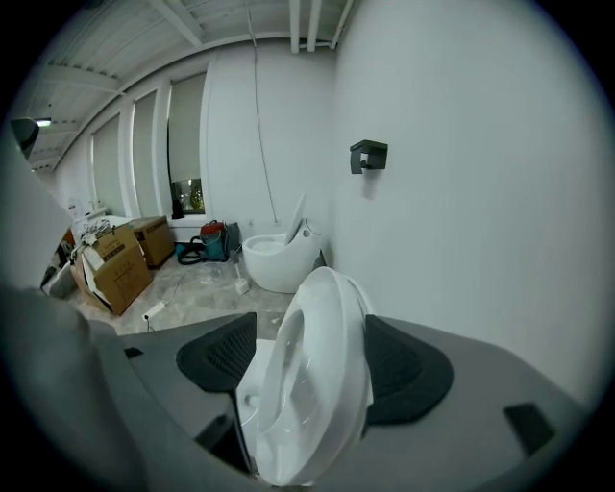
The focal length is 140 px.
Which is at less depth: the point at (231, 227) or the point at (283, 292)?
The point at (283, 292).
farther from camera: the point at (208, 280) or the point at (193, 211)?
The point at (193, 211).
how far between the point at (283, 292) and the point at (208, 280)
In cm, please.
About 82 cm.
